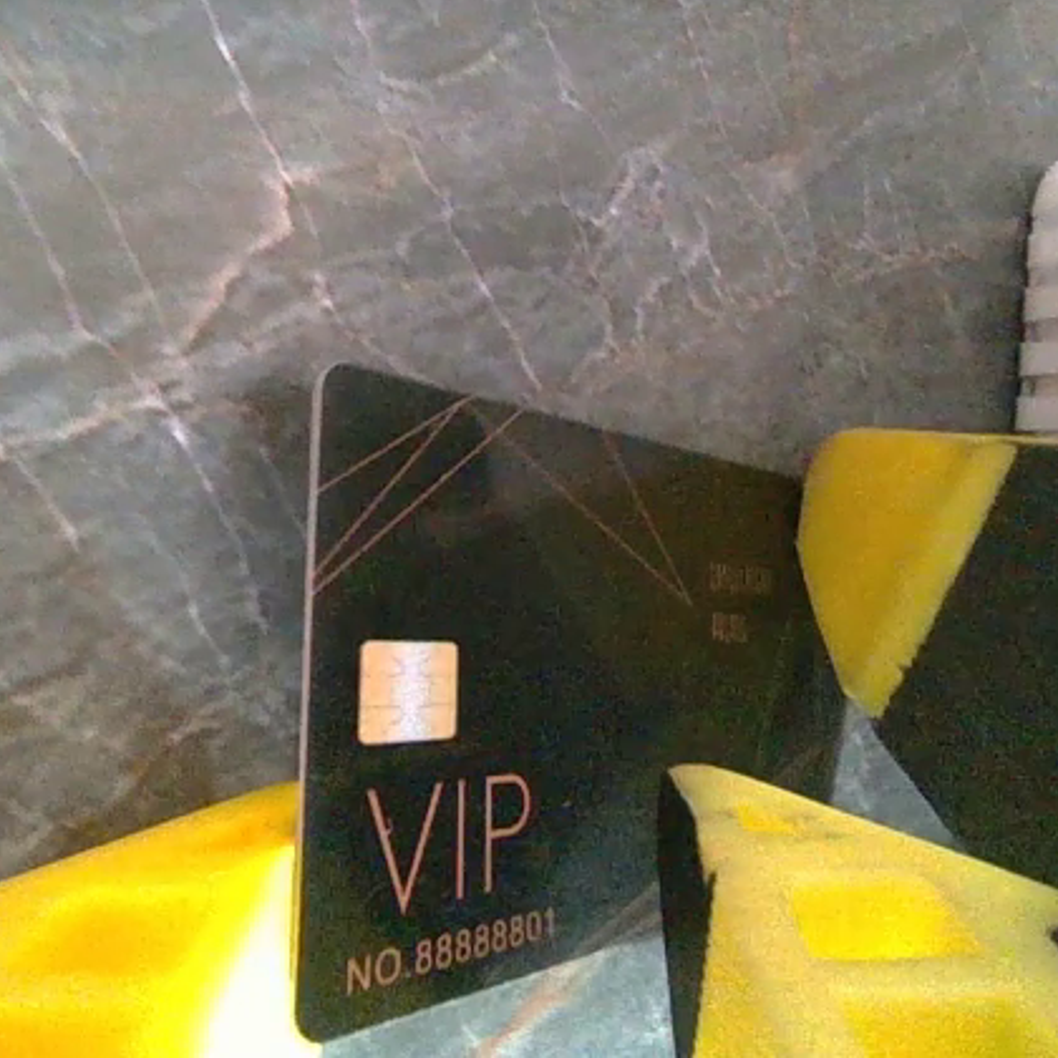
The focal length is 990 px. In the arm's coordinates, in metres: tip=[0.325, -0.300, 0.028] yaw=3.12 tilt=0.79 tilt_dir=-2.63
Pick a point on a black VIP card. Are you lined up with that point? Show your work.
Black VIP card: at (557, 610)
Spot straight below the gripper: (487, 810)
Gap right in the picture ≈ 0.012 m
Gap up in the picture ≈ 0.017 m
Picture right, in the arm's axes = (cos(yaw), sin(yaw)) = (cos(3.12), sin(3.12)) = (-1.000, 0.022)
Picture up, in the arm's axes = (-sin(yaw), cos(yaw)) = (-0.022, -1.000)
Move = gap right · picture right + gap up · picture up = 0.012 · (-1.000, 0.022) + 0.017 · (-0.022, -1.000) = (-0.012, -0.017) m
Target = tip + move = (0.325, -0.300) + (-0.012, -0.017) = (0.313, -0.317) m
Length of the move = √((-0.012)² + (-0.017)²) = 0.021 m
Lined up (within 0.02 m)? 0.021 ≥ 0.02, so no
